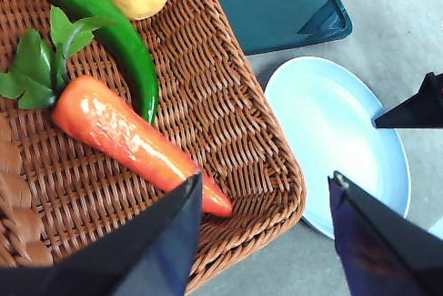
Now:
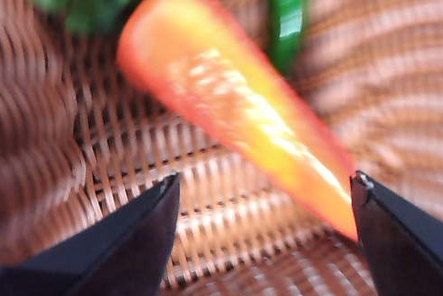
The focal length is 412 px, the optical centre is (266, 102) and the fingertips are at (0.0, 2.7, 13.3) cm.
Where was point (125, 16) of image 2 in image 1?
[57, 95]
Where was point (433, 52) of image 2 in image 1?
[231, 103]
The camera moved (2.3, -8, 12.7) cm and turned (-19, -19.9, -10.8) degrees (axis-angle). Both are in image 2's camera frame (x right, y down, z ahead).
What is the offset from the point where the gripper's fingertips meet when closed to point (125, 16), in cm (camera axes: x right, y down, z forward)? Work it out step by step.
Same point in image 1: (57, 95)
Lens distortion: small
Corrected for the turn = (57, 95) rotated by (19, 19.9, 10.8) degrees = (225, -66)
Parallax in x = 225 - 125 = 100 px
Pixels from centre = 225 - 266 = -41 px
Depth = (focal length × move right - pixels from centre × move ahead) / parallax = (412 × 2.3 - (-41) × 12.7) / 100 = (947.6 - (-520.7)) / 100 = 1468.3 / 100 = 14.7 cm
Right of the camera = (x - centre x) × depth / focal length = (125 - 266) × 14.7 / 412 = -5.0 cm
Down from the camera = (y - centre y) × depth / focal length = (16 - 102) × 14.7 / 412 = -3.1 cm
From the fingertips = (right, down, depth) - fingertips = (-5.0, -3.1, 14.7) - (0.0, 2.7, 13.3) = (-5.0, -5.8, 1.4) cm
Between the fingers? no
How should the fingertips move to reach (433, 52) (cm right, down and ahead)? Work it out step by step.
Same point in image 1: (231, 103)
Lens distortion: small
Corrected for the turn = (231, 103) rotated by (19, 19.9, 10.8) degrees = (394, -35)
Parallax in y = -35 - 52 = -87 px
Pixels from centre = -35 - 102 = -137 px
Depth = (focal length × move down - pixels from centre × move ahead) / parallax = (412 × (-8) - (-137) × 12.7) / (-87) = (-3296 - (-1739.9)) / (-87) = -1556.1 / (-87) = 17.9 cm
Right of the camera = (x - centre x) × depth / focal length = (433 - 266) × 17.9 / 412 = 7.3 cm
Down from the camera = (y - centre y) × depth / focal length = (52 - 102) × 17.9 / 412 = -2.2 cm
From the fingertips = (right, down, depth) - fingertips = (7.3, -2.2, 17.9) - (0.0, 2.7, 13.3) = (7.3, -4.9, 4.6) cm
Between the fingers? no
